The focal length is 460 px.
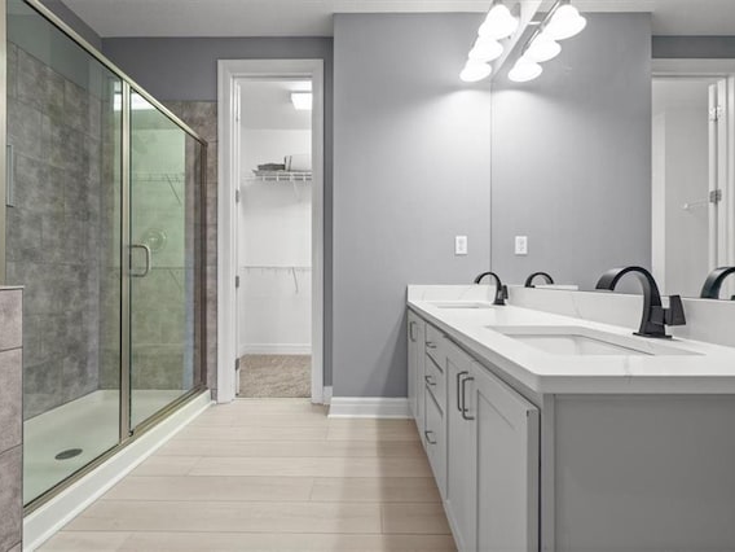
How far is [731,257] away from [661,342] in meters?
0.23

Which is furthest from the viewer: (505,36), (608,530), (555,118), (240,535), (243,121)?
(243,121)

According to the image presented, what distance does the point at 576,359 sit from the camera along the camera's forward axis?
0.80 metres

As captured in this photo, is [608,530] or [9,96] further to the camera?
[9,96]

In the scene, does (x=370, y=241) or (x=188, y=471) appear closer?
(x=188, y=471)

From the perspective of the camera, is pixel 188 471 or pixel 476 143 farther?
pixel 476 143

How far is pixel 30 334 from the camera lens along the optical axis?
6.23ft

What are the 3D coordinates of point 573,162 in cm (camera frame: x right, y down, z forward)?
(84, -46, 190)

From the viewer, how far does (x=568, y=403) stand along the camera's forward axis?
27.4 inches

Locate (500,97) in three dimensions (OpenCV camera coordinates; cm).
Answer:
(77, -104, 272)

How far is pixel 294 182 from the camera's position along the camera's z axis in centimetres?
501

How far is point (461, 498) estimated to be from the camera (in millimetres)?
1279

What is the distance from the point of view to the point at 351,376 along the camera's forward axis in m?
2.90

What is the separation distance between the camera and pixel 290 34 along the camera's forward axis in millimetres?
3159

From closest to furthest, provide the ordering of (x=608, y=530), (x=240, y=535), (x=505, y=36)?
(x=608, y=530) < (x=240, y=535) < (x=505, y=36)

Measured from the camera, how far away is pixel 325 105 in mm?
3178

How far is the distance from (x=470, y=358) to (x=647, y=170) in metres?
0.78

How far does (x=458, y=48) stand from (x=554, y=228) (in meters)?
1.45

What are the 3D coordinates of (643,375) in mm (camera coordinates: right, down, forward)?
(411, 147, 693)

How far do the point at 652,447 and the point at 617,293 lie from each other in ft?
3.17

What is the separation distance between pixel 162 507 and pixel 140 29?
2.98m

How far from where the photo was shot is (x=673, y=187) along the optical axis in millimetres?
1219

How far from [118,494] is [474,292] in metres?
2.08
